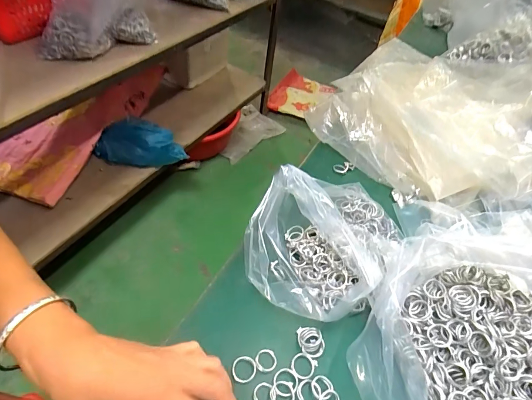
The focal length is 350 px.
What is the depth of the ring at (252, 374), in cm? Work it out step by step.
Endpoints: (244, 355), (244, 383)
True size ≈ 2.5 cm
Apparent size = 383 − 355 = 28 px
Distance from the camera = focal length × true size ÷ apparent size = 350 × 2.5 ÷ 28 = 31.2 cm
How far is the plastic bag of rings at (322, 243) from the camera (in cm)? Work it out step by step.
Endpoints: (357, 183), (295, 314)
True size ≈ 15.9 cm
Apparent size = √((357 − 295)² + (314 − 183)²) = 145 px
Distance from the camera = focal length × true size ÷ apparent size = 350 × 15.9 ÷ 145 = 38.4 cm
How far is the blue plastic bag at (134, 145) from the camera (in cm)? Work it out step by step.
Endpoints: (95, 145), (188, 157)
True size ≈ 30.6 cm
Apparent size = √((188 − 95)² + (157 − 145)²) = 94 px
Distance from the camera = focal length × true size ÷ apparent size = 350 × 30.6 ÷ 94 = 113.9 cm
